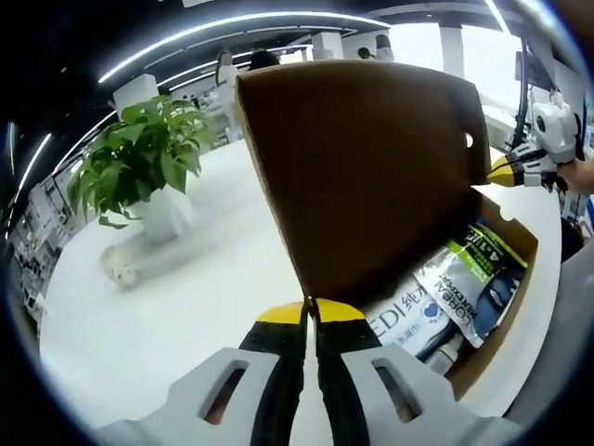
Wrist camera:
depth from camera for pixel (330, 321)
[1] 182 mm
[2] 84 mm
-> 2
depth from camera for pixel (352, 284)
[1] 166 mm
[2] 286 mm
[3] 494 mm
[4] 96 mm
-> 1
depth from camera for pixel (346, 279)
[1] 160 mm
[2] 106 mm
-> 1
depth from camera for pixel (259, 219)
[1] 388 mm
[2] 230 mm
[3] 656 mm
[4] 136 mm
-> 1
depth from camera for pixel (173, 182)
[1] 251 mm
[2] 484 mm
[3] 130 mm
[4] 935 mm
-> 1
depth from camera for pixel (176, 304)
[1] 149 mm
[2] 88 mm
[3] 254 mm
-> 3
